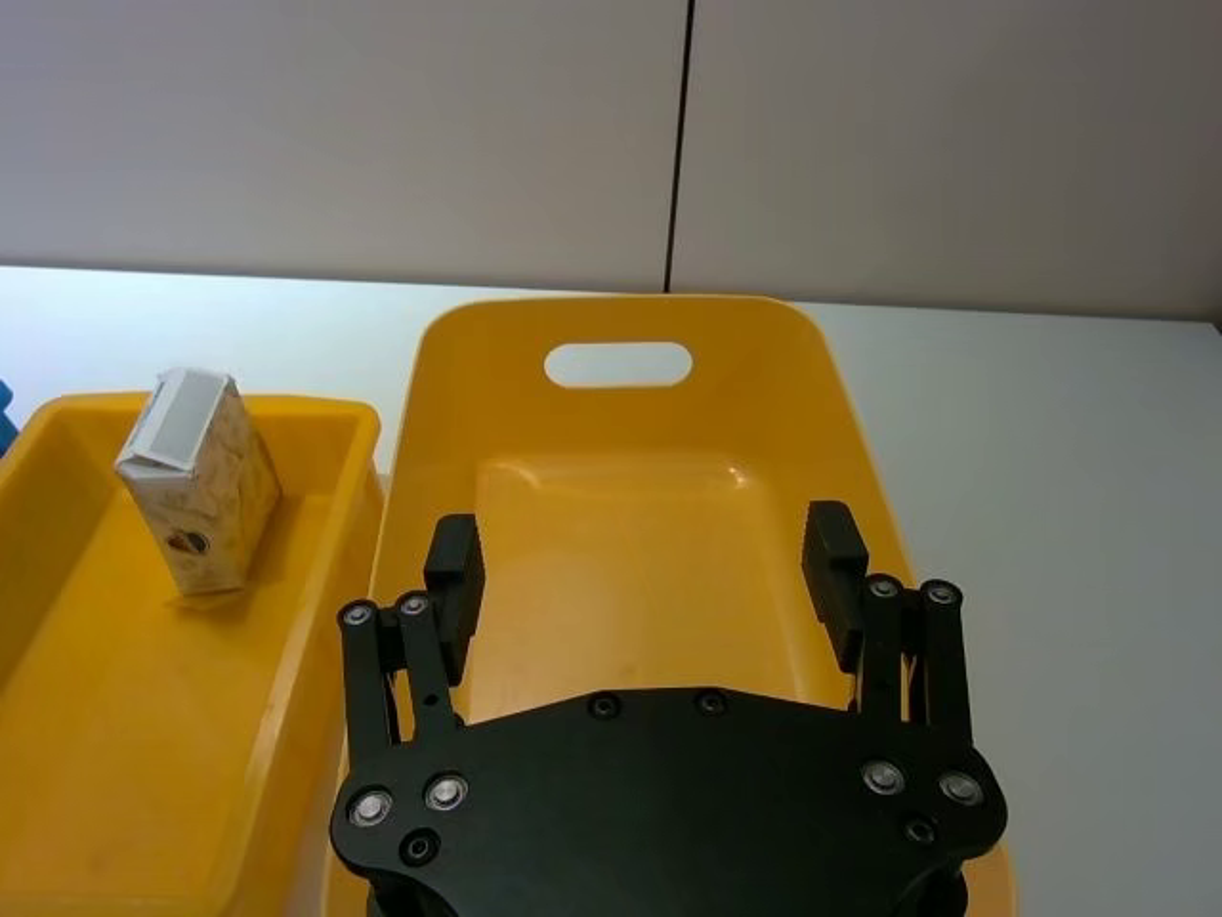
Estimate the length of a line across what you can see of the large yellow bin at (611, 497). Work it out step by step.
Physical span ≈ 21.2 cm
Edge pixels: (385, 514), (885, 496)
Apparent span = sqrt((885 - 385)^2 + (514 - 496)^2) = 500 px
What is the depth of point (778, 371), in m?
0.415
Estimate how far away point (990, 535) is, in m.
0.447
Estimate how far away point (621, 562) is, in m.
0.421
